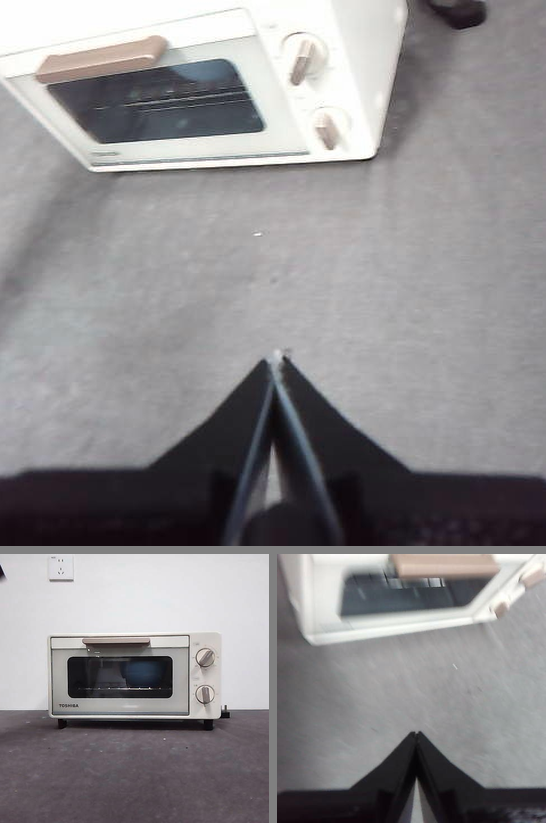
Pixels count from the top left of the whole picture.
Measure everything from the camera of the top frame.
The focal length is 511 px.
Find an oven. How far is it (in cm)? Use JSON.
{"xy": [349, 114], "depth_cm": 44.5}
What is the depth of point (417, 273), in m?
0.44
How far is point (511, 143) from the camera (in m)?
0.47
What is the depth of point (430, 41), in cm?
57.5
